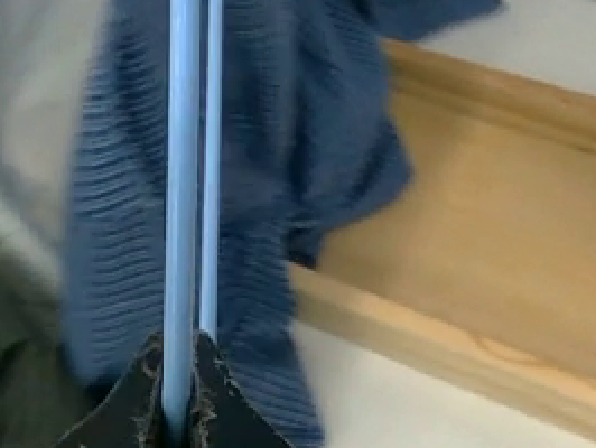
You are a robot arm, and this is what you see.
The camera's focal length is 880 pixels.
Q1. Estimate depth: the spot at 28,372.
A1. 47.2 centimetres

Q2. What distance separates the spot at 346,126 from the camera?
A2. 63.3 centimetres

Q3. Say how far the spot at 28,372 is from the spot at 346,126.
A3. 28.7 centimetres

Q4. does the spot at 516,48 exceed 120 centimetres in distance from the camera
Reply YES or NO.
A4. NO

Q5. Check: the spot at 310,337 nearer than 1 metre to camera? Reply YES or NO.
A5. YES

